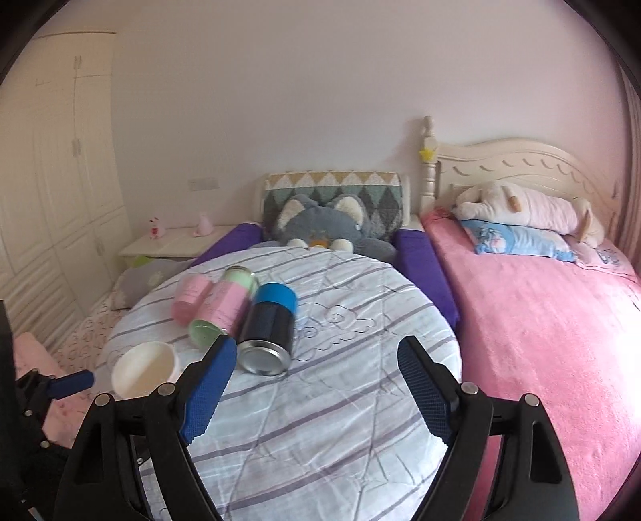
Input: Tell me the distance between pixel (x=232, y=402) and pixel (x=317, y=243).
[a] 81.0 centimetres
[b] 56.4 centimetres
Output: a
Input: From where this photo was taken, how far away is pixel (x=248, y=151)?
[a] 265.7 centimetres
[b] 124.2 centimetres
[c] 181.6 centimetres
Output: b
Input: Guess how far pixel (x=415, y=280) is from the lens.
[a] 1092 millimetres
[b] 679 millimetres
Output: b
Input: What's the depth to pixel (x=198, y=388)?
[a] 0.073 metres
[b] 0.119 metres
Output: a
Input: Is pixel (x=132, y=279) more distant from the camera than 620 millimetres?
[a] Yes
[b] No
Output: a
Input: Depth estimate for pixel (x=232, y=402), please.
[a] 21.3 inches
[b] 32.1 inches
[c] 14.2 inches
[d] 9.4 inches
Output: d
